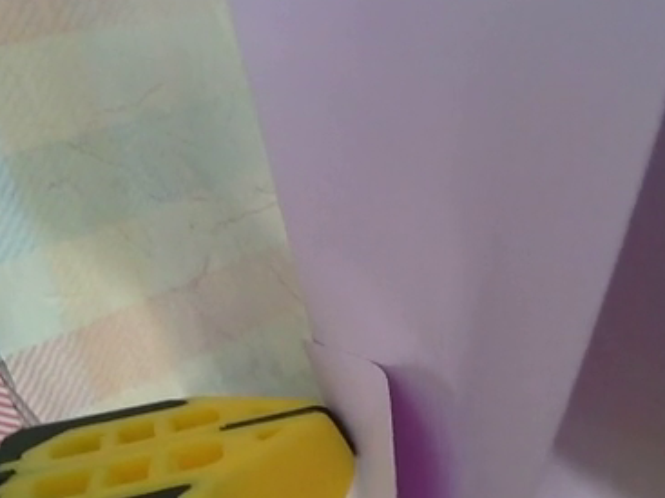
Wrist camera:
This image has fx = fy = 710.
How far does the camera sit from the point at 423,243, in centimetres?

10.8 centimetres.

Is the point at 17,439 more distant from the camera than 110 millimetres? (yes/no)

Yes.

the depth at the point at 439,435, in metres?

0.120 metres.

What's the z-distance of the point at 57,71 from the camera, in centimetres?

21.5 centimetres.

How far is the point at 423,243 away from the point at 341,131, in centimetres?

2.3 centimetres.

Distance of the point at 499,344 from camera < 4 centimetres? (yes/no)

No.

